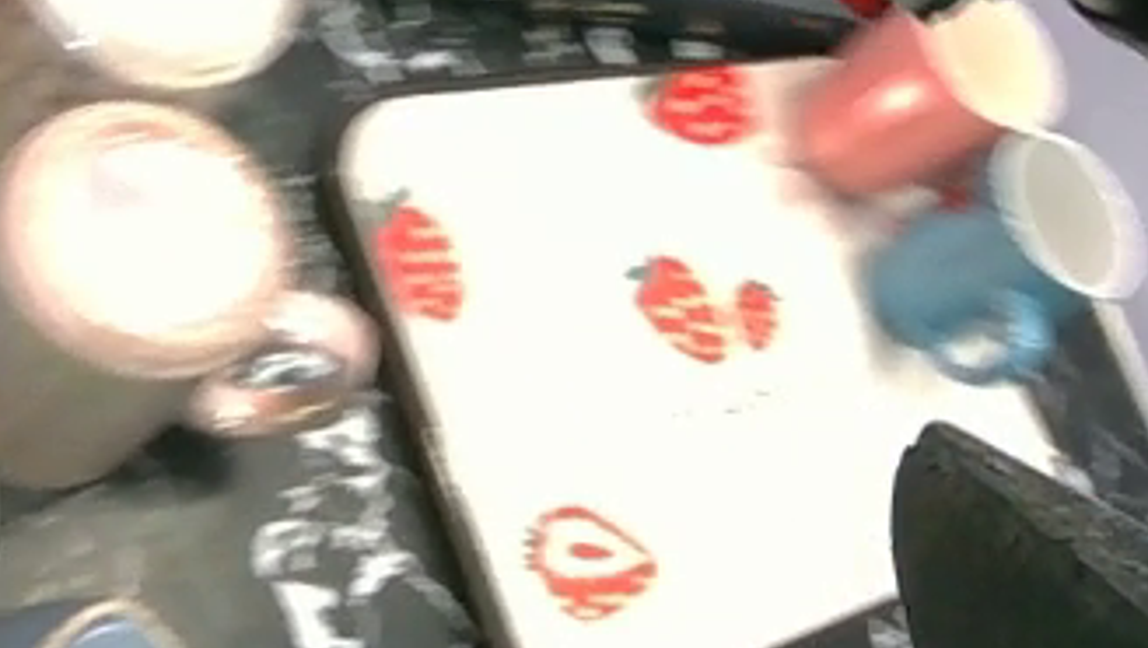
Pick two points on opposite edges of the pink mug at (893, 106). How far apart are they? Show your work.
True span: about 13.1 cm
Endpoints: (791, 156), (1046, 32)
Apparent span = sqrt((1046 - 791)^2 + (156 - 32)^2) = 284 px
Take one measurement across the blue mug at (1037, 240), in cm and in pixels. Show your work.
True span: about 12.0 cm
Endpoints: (915, 348), (1112, 175)
Apparent span = sqrt((1112 - 915)^2 + (348 - 175)^2) = 262 px
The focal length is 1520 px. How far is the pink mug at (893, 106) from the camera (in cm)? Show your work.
Depth = focal length * true span / apparent span = 1520 * 13.1 / 284 = 70.1 cm
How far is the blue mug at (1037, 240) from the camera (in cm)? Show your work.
Depth = focal length * true span / apparent span = 1520 * 12.0 / 262 = 69.6 cm
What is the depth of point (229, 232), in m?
0.43
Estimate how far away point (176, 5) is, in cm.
45.3
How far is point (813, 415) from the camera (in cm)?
69.1
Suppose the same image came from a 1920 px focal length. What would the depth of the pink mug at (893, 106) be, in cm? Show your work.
Depth = focal length * true span / apparent span = 1920 * 13.1 / 284 = 88.6 cm
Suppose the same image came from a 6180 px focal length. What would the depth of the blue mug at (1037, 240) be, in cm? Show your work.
Depth = focal length * true span / apparent span = 6180 * 12.0 / 262 = 283.1 cm
